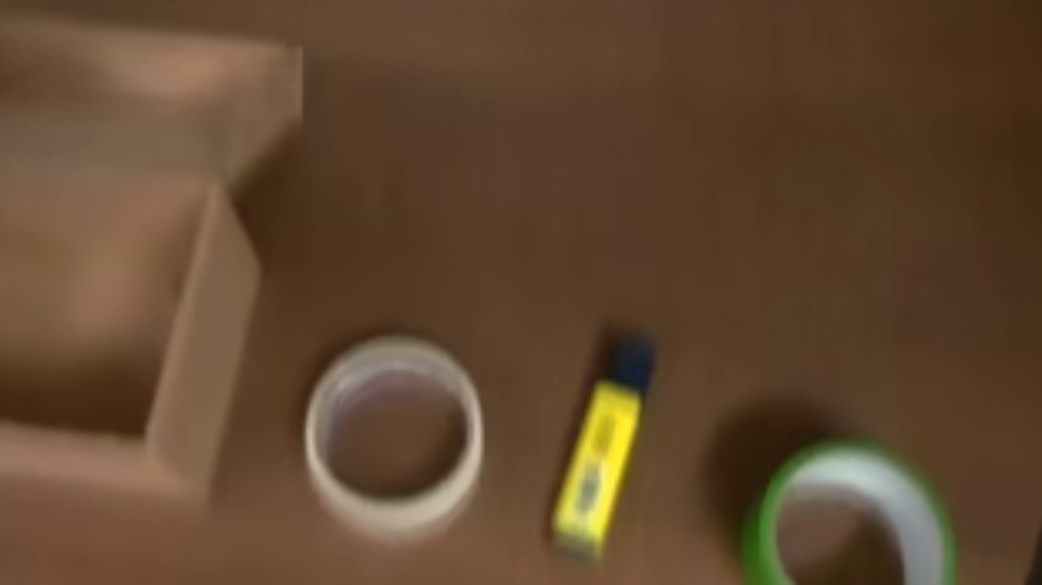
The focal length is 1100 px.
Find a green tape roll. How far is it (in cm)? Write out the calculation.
Pixel: (842, 469)
Edges: (744, 551), (952, 551)
Span in pixels = 952 - 744 = 208 px
True span: about 9.4 cm
Depth = focal length * true span / span in pixels = 1100 * 9.4 / 208 = 49.7 cm
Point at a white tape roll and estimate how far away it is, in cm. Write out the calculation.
Pixel: (401, 519)
Edges: (394, 337), (394, 539)
Span in pixels = 539 - 337 = 202 px
True span: about 10.1 cm
Depth = focal length * true span / span in pixels = 1100 * 10.1 / 202 = 55.0 cm
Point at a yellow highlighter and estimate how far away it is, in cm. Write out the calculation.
Pixel: (593, 475)
Edges: (572, 553), (634, 336)
Span in pixels = sqrt((634 - 572)^2 + (553 - 336)^2) = 226 px
True span: about 11.5 cm
Depth = focal length * true span / span in pixels = 1100 * 11.5 / 226 = 56.0 cm
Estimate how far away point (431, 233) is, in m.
0.638
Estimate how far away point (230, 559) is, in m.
0.549
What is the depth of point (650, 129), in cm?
67.0
